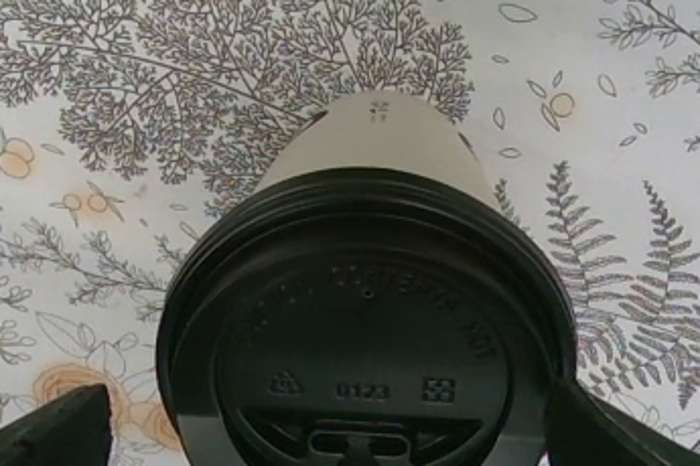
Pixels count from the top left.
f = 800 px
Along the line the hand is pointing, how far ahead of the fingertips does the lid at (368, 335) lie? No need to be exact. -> About 1 centimeter
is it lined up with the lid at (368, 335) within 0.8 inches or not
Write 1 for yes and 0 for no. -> 1
